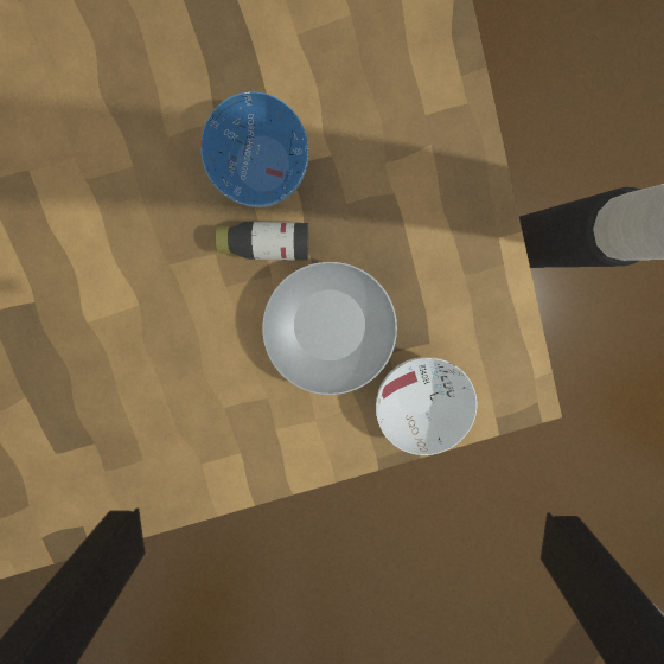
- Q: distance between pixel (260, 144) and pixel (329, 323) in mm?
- 221 mm
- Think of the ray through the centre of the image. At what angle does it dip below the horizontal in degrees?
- 81 deg
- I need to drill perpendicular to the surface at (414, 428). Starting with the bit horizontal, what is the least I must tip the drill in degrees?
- 49 deg
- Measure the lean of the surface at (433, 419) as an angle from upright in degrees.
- 54 deg
